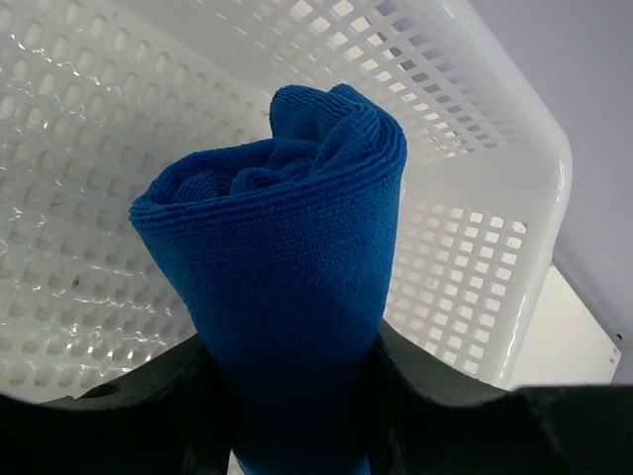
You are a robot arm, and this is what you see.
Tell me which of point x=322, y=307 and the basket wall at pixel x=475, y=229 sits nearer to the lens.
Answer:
point x=322, y=307
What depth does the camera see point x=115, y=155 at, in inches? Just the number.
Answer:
7.0
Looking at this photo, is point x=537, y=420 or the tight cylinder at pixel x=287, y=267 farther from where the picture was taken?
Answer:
tight cylinder at pixel x=287, y=267
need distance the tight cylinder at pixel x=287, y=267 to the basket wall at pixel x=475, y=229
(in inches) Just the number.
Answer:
8.1
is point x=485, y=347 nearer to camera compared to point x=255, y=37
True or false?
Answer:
false
